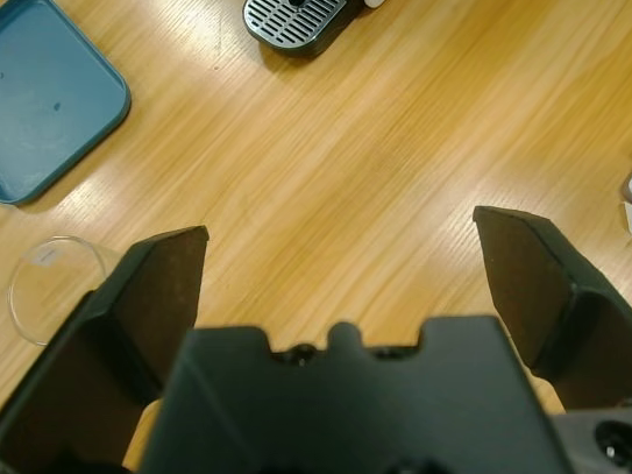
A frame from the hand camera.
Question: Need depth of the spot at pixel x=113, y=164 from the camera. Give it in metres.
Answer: 0.351

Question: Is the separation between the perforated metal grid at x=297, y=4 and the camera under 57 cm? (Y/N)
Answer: Y

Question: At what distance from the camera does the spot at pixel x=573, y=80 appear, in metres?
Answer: 0.293

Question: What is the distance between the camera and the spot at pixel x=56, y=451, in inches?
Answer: 2.4

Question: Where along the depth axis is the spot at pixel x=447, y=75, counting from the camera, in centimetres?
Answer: 31.5

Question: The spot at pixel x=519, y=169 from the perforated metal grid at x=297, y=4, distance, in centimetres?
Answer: 25.3

